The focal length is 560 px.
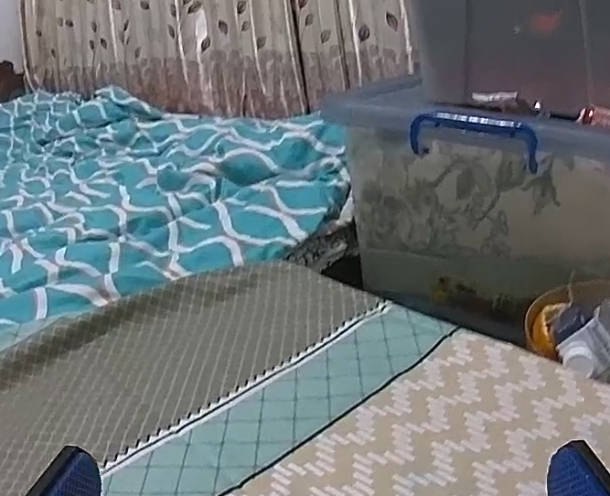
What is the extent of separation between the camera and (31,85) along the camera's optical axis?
2287 millimetres

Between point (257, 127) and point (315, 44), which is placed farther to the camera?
point (315, 44)

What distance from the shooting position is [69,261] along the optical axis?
2.409ft

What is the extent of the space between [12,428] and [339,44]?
1248mm

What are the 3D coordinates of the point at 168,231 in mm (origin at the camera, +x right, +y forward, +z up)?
(-203, 824, 27)

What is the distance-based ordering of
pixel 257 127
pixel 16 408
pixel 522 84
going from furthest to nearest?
pixel 257 127
pixel 522 84
pixel 16 408

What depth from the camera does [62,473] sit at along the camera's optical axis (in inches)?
3.61

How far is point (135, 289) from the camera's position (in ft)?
2.12

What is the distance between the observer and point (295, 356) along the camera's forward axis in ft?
1.64

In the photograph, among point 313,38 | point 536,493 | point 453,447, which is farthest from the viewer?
point 313,38

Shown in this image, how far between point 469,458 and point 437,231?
1.277 feet

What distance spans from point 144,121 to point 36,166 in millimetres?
360

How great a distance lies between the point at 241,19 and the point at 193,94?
334 millimetres

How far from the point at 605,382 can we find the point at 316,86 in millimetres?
1238

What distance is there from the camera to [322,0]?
1.38 metres

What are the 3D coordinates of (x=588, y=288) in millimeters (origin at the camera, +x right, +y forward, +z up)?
(320, 578, -41)

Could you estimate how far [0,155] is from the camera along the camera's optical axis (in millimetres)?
1753

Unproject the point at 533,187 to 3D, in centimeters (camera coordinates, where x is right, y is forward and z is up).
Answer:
(25.5, 59.3, 7.2)

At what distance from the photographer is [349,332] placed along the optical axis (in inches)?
20.62

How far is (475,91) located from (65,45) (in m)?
1.96

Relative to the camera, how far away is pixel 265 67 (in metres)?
1.57

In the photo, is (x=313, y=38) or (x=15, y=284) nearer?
(x=15, y=284)
